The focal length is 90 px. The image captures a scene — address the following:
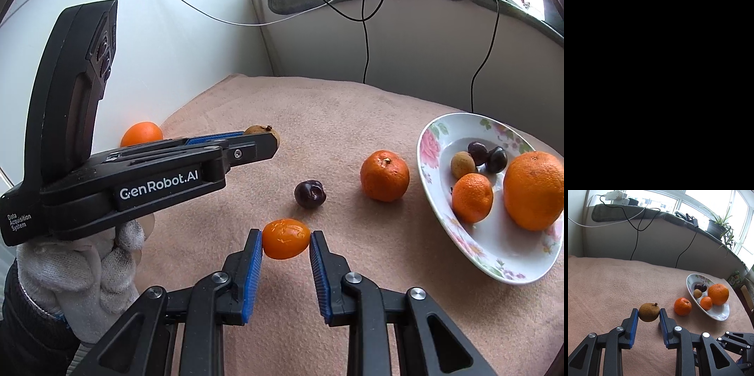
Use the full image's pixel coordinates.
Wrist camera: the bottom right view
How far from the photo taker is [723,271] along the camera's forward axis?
2.257ft

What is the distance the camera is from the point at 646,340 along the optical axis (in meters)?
0.136

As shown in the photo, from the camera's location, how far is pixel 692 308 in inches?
9.10

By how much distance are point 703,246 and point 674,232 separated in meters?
0.205

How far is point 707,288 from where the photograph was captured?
309 millimetres

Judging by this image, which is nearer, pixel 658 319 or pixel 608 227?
pixel 658 319

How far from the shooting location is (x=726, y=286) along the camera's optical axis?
0.440 metres

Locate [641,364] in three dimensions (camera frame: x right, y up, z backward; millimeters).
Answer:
(-26, -124, -100)

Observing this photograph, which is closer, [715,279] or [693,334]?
[693,334]

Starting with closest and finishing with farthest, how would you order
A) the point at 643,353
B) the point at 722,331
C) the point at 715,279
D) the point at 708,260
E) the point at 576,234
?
the point at 643,353 < the point at 722,331 < the point at 576,234 < the point at 715,279 < the point at 708,260

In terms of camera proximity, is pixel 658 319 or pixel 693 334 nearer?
pixel 693 334

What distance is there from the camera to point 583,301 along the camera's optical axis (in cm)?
13.7

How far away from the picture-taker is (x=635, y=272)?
25.3cm

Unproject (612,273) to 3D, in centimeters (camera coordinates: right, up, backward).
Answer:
(-12.9, 2.6, -22.4)

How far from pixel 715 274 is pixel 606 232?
792 millimetres

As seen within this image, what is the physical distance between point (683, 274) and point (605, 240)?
369 mm

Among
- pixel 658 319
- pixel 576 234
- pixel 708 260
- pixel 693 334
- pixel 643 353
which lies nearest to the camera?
pixel 693 334

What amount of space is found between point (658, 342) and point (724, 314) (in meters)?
0.216

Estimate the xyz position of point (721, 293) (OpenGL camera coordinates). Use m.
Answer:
(0.180, -0.028, -0.233)

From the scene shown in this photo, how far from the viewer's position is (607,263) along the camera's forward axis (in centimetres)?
24.5

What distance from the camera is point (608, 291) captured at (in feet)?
0.592

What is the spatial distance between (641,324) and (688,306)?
101 millimetres

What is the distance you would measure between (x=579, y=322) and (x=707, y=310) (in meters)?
0.292
